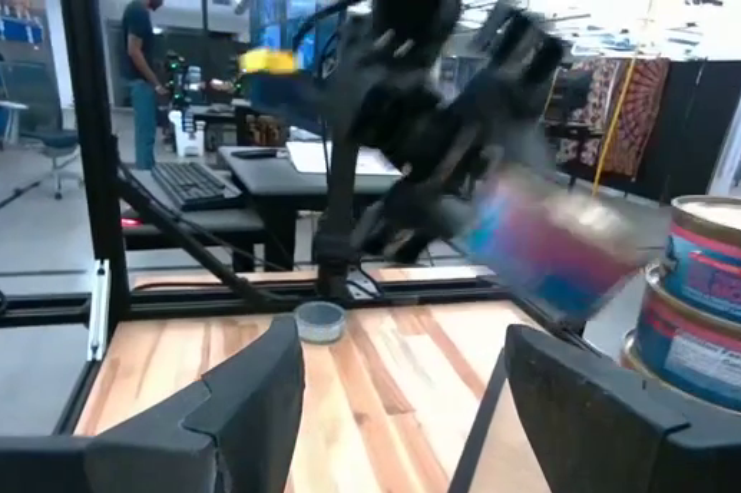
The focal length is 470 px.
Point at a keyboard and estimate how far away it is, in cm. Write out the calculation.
Pixel: (199, 192)
Edges: (161, 187), (234, 187)
Size in pixels = 234 - 161 = 73 px
Physical size ≈ 19.5 cm
Distance = focal length · physical size / size in pixels = 470 · 19.5 / 73 = 125.5 cm
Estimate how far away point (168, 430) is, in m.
0.059
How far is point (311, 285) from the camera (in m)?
0.895
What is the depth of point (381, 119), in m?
0.291
